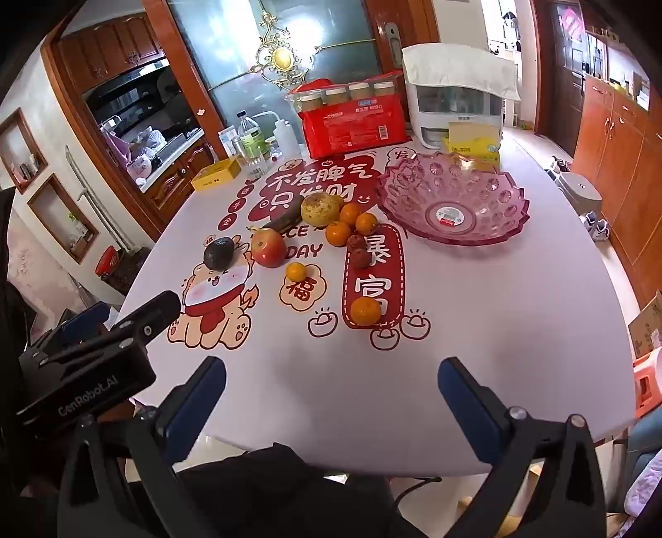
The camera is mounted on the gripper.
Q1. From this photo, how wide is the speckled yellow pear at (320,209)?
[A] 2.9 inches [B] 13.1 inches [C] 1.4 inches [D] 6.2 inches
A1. [A] 2.9 inches

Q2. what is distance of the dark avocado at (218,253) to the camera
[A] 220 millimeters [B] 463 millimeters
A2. [B] 463 millimeters

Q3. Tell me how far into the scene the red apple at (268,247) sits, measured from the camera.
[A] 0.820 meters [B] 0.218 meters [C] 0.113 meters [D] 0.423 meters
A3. [D] 0.423 meters

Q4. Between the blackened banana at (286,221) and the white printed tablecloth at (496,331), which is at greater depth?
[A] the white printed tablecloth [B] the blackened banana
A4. [B] the blackened banana

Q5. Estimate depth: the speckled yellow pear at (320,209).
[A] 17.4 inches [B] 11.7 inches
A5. [A] 17.4 inches

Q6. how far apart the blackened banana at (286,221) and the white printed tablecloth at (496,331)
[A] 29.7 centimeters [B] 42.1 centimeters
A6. [B] 42.1 centimeters

